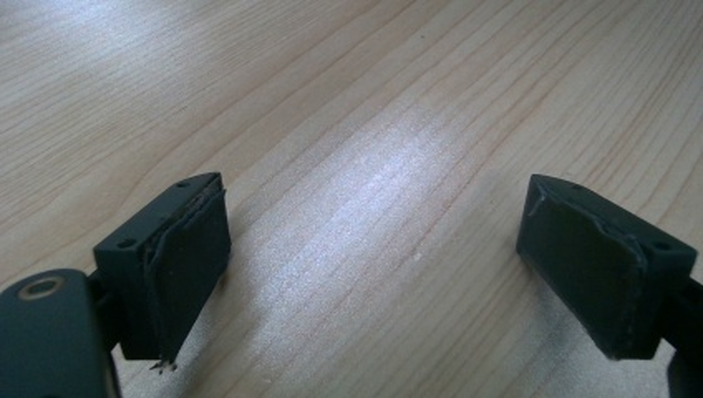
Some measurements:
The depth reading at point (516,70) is 0.133 meters.
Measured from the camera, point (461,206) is 0.110 meters away.
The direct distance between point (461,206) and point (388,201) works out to 0.022 meters.
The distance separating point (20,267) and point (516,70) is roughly 0.171 meters.
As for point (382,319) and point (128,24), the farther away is point (128,24).
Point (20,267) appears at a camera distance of 0.100 meters.
